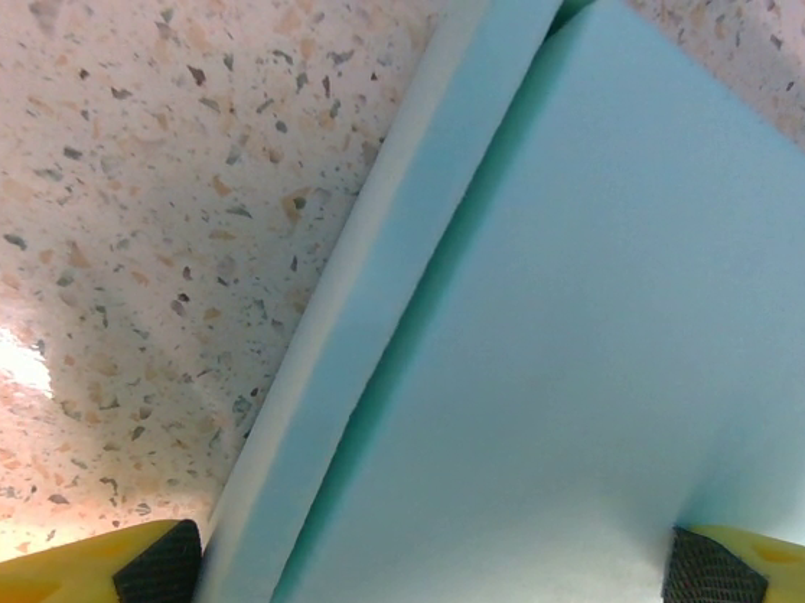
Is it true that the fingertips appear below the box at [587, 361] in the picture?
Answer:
yes
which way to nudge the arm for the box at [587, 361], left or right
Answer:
right
